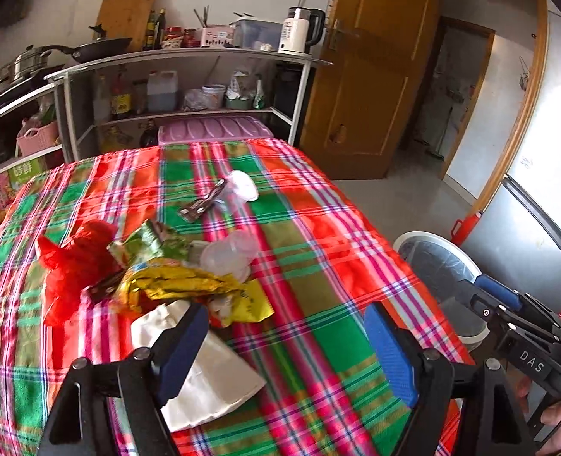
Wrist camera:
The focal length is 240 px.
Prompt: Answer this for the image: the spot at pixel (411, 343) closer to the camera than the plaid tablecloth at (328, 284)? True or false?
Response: true

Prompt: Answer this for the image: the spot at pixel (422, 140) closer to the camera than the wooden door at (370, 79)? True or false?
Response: false

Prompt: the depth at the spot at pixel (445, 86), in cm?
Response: 235.2 centimetres

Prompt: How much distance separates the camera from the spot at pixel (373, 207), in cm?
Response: 137.5 centimetres

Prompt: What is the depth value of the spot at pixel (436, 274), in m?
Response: 0.432 metres

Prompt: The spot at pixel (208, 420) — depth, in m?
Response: 0.108 metres

